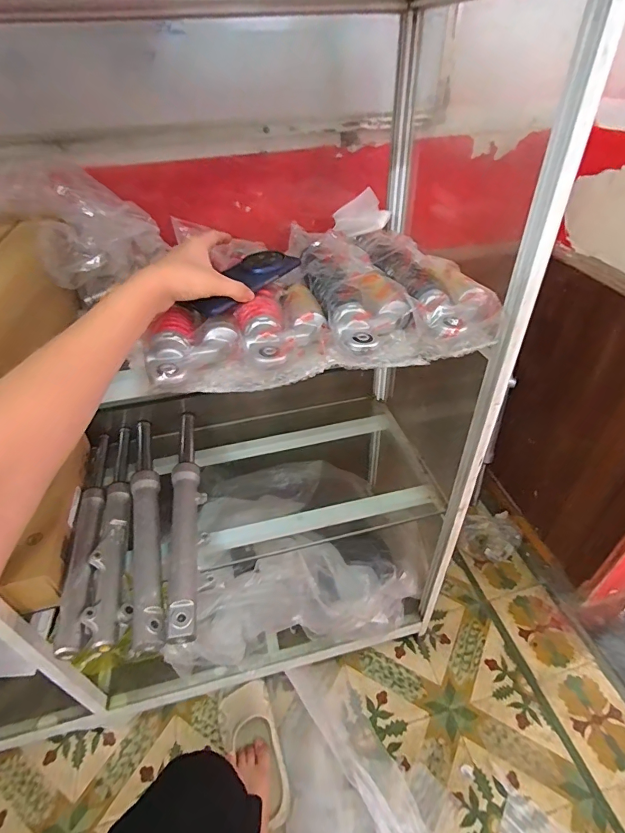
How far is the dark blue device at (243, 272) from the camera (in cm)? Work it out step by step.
Edges: (178, 304), (300, 260)
Actual span ~ 16.4 cm
Apparent span = sqrt((300 - 178)**2 + (304 - 260)**2) = 130 px
Focal length ~ 420 px
Distance = focal length * actual span / apparent span = 420 * 16.4 / 130 = 53.0 cm
